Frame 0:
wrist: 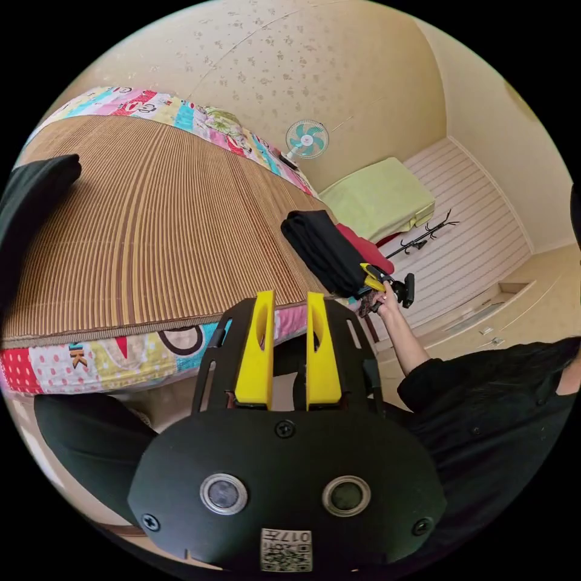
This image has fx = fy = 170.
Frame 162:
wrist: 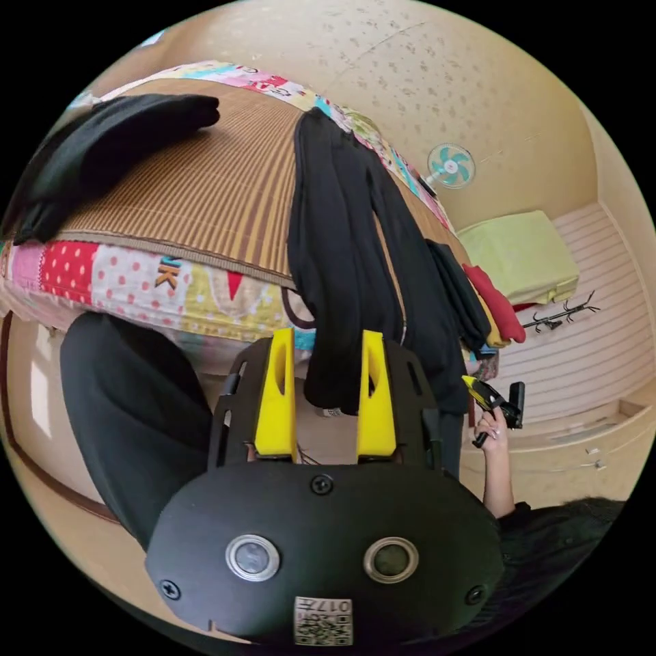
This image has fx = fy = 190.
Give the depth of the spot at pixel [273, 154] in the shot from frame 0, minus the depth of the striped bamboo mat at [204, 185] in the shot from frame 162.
920 mm
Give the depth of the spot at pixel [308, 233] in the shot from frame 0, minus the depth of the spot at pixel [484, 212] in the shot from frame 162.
-822 mm
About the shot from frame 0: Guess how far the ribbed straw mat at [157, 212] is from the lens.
262 mm
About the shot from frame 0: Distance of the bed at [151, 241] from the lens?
236 mm
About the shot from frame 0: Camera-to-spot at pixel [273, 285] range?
426 mm
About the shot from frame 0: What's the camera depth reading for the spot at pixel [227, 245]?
376 mm
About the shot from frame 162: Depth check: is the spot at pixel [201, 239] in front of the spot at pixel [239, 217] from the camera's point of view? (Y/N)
Y
